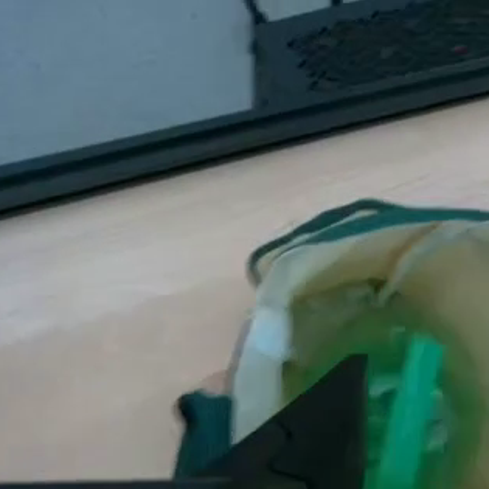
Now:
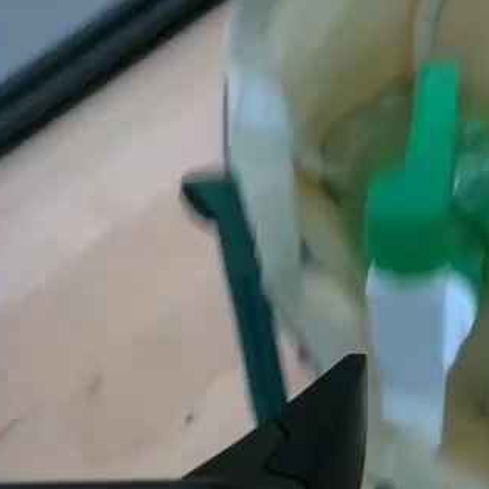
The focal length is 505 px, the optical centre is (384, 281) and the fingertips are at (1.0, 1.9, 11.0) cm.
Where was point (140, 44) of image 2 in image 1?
[148, 172]
